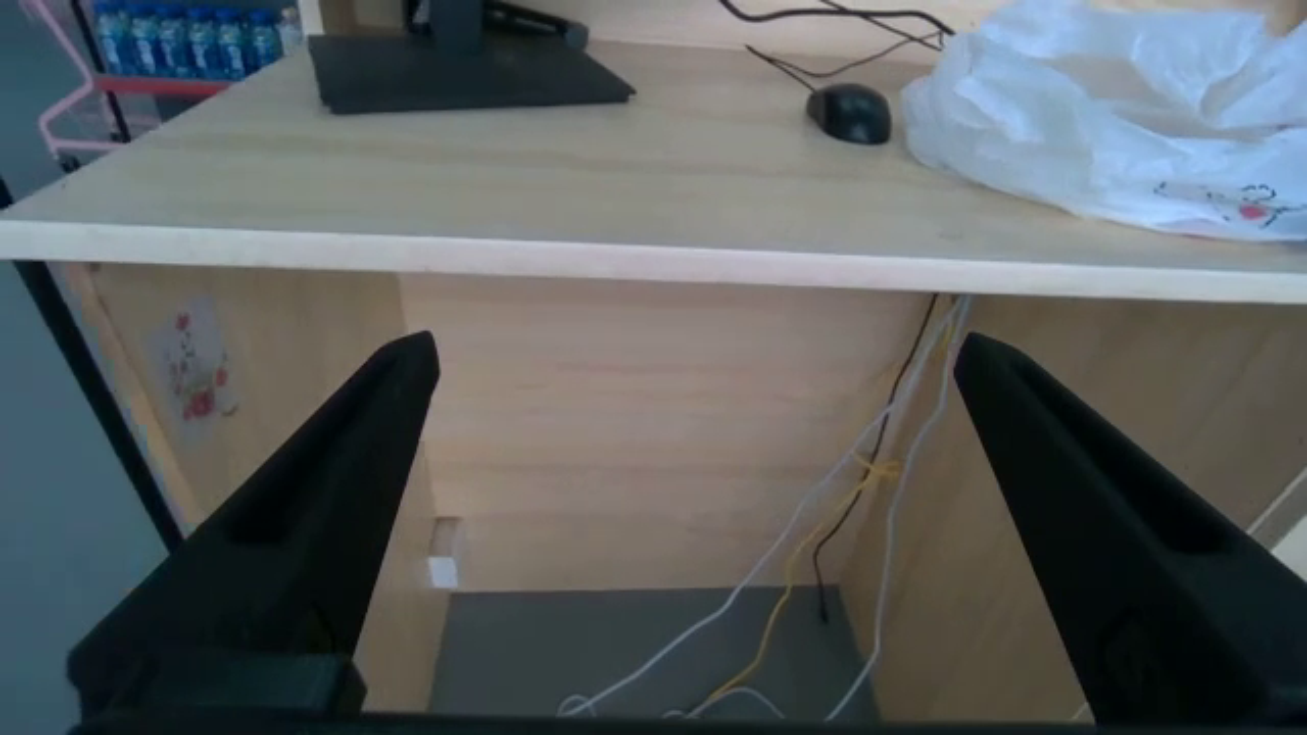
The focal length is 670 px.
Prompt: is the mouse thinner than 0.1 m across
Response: Yep

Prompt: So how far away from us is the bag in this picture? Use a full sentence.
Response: Looking through the camera, the bag is about 0.344 m away.

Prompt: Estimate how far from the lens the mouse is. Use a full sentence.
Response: Relative to the camera, the mouse sits at a depth of 0.493 m.

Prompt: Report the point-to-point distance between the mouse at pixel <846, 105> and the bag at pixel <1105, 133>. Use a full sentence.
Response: The estimated distance from the bag at pixel <1105, 133> to the mouse at pixel <846, 105> is 0.190 m.

